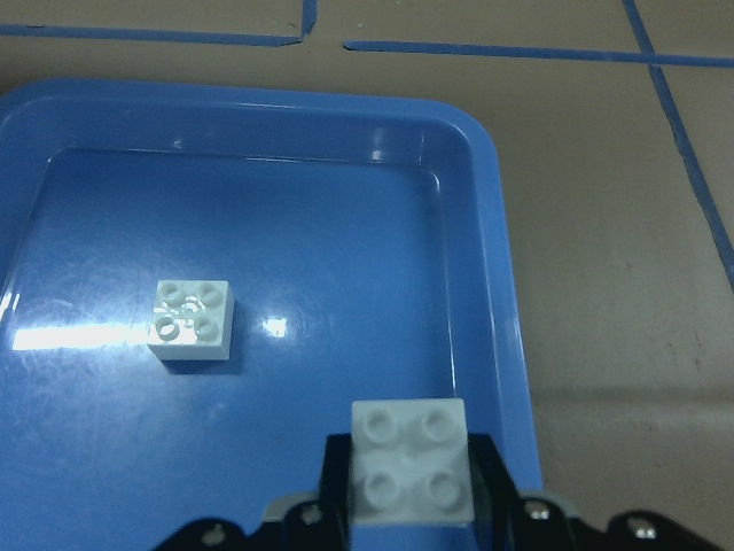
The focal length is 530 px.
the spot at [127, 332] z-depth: 23.1 centimetres.
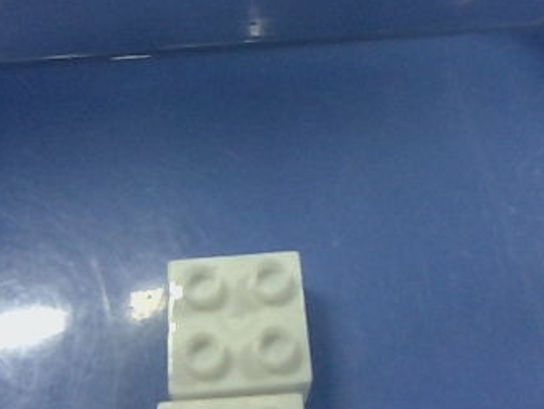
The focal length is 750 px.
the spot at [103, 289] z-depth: 21.0 centimetres.
